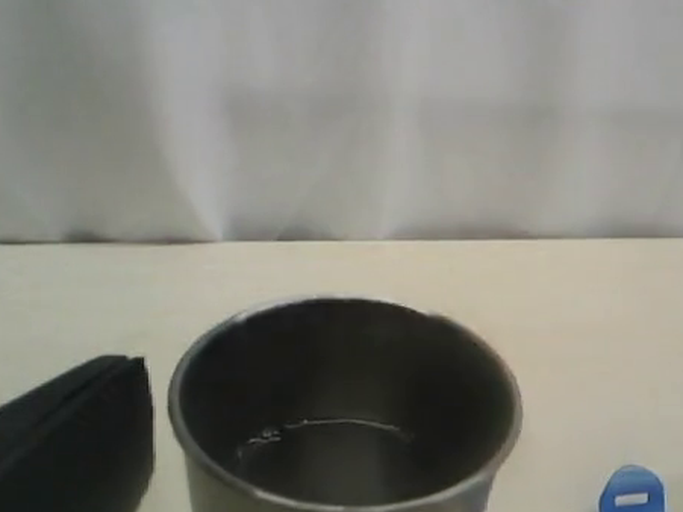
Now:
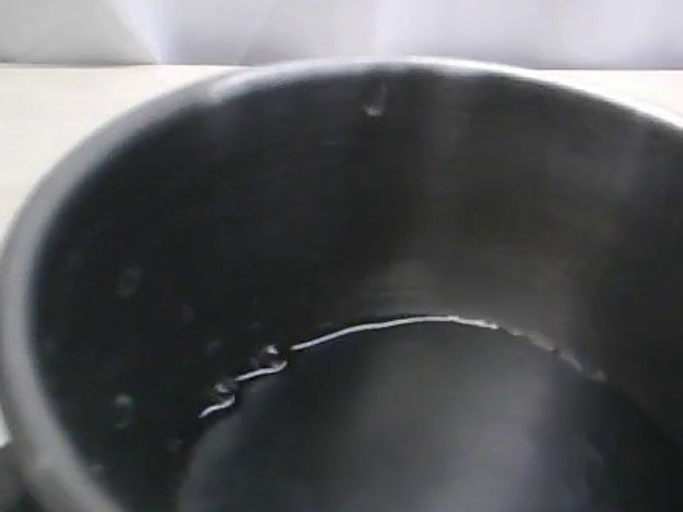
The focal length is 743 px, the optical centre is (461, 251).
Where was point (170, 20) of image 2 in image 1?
[229, 210]
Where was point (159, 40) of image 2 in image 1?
[220, 224]
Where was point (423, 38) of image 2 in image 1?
[418, 217]
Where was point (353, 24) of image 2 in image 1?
[365, 209]
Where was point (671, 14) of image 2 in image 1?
[616, 195]
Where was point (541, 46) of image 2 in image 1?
[512, 220]
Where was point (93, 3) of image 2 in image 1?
[175, 200]
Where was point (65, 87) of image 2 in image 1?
[151, 261]
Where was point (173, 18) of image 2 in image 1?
[231, 209]
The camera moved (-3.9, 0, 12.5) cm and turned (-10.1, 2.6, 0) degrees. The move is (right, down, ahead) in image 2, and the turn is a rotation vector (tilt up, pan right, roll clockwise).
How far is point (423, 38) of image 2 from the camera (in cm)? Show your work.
Same point in image 1: (418, 217)
Lens distortion: small
Corrected for the turn = (418, 217) rotated by (10.1, -2.6, 0) degrees = (383, 83)
Parallax in y = 83 − 38 = 45 px
Pixels from centre = 83 − 251 = -168 px
Depth = (focal length × move down − pixels from centre × move ahead) ÷ parallax = (743 × 0 − (-168) × 12.5) ÷ 45 = (0 − (-2100)) ÷ 45 = 2100 ÷ 45 = 46.7 cm
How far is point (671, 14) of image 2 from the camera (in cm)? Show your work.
Same point in image 1: (616, 195)
Lens distortion: small
Corrected for the turn = (616, 195) rotated by (10.1, -2.6, 0) degrees = (585, 61)
Parallax in x = 585 − 671 = -86 px
Pixels from centre = 585 − 461 = 124 px
Depth = (focal length × move right − pixels from centre × move ahead) ÷ parallax = (743 × (-3.9) − 124 × 12.5) ÷ (-86) = (-2897.7 − 1550) ÷ (-86) = -4447.7 ÷ (-86) = 51.7 cm
